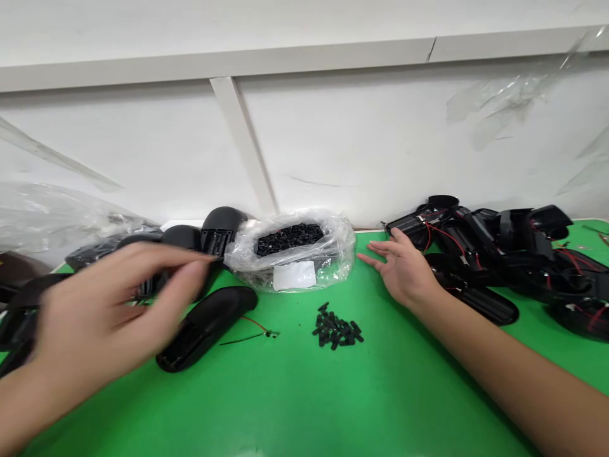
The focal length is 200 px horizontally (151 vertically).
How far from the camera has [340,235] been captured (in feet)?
1.105

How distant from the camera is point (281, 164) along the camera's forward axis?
32.6 centimetres

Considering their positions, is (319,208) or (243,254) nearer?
(243,254)

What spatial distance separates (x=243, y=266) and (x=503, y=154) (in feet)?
1.612

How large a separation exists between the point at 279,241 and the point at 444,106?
36.8cm

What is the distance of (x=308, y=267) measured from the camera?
0.333 metres

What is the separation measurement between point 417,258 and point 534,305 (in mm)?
216

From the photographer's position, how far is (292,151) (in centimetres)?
30.7

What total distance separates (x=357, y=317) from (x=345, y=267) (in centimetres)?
9.7

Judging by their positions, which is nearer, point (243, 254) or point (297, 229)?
point (243, 254)

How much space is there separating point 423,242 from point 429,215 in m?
0.074

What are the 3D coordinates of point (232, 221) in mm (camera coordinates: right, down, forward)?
(-123, -16, 357)

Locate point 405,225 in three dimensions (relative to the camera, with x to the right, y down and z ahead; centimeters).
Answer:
(19.3, -0.8, 36.7)

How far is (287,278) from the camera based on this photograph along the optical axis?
1.066 ft

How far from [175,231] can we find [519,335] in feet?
1.719

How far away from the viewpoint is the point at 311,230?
1.343ft

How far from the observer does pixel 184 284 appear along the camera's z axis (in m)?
0.159

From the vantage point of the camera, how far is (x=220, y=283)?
351 mm

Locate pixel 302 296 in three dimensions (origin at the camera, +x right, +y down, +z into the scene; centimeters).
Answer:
(-0.2, 13.9, 31.0)

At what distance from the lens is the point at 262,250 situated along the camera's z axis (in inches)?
13.99
